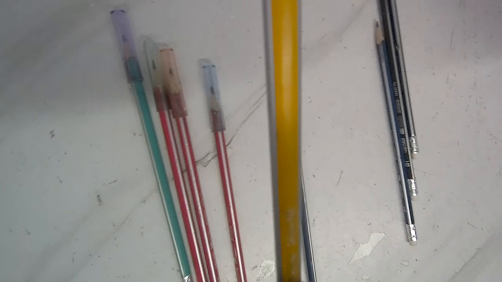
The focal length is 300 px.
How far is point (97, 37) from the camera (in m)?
0.209
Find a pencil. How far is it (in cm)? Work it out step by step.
Pixel: (400, 154)
Edge pixels: (379, 26), (414, 243)
Size in the image = √((414 − 379)² + (243 − 26)²) = 220 px
Real size ≈ 18.2 cm
Depth = focal length × real size ÷ size in the image = 300 × 18.2 ÷ 220 = 24.8 cm
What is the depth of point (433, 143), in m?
0.272
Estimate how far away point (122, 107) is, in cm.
21.5
